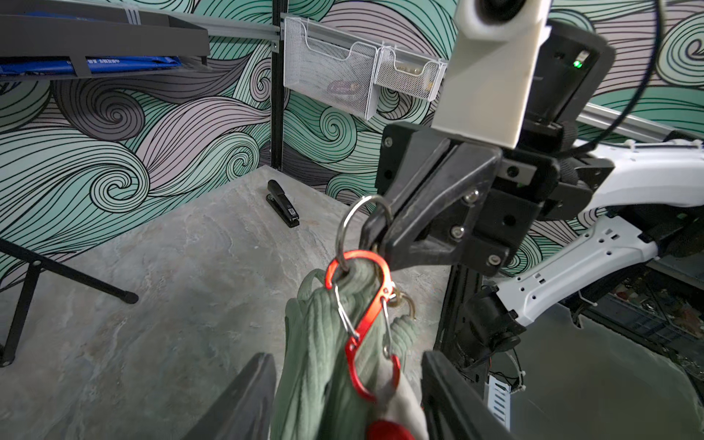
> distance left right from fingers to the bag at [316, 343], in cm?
1.2 cm to the left to line up with the bag at [316, 343].
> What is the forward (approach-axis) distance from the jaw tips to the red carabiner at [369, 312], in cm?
I'd say 1.4 cm.
